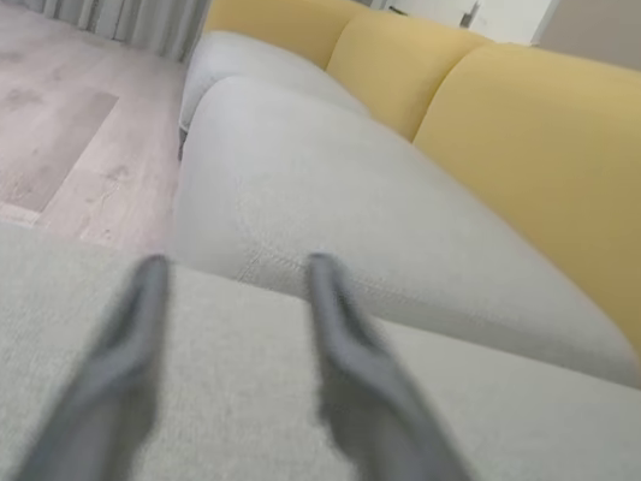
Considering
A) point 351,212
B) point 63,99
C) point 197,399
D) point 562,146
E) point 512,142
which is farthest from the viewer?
point 63,99

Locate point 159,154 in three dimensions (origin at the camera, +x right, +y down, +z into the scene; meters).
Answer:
(-0.507, -0.271, 1.792)

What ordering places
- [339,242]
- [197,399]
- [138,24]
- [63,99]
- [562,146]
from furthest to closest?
[138,24] → [63,99] → [562,146] → [339,242] → [197,399]

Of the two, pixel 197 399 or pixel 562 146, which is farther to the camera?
pixel 562 146

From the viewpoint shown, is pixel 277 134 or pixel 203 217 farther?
pixel 277 134

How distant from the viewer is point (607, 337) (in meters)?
0.770

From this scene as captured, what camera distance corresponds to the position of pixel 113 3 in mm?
3330

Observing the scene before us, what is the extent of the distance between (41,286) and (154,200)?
118.3 centimetres

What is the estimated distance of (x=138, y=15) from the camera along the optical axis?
3399mm

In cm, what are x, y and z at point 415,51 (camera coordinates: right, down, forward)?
(29.1, -59.7, 189.0)

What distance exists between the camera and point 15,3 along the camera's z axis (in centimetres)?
321.8

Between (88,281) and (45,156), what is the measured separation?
1238 mm

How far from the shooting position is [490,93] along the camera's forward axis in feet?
4.740

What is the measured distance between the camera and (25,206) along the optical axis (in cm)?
116.5

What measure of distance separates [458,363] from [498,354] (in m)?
0.093

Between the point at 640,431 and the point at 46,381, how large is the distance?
1.388 ft

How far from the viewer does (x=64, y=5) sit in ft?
10.793

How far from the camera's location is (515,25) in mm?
2034

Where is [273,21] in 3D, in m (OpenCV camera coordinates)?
(-0.223, -1.030, 2.722)

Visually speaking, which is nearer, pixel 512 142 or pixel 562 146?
pixel 562 146

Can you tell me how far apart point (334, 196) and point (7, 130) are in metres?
1.146

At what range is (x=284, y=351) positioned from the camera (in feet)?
1.171

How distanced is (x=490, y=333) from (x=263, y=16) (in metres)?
2.380
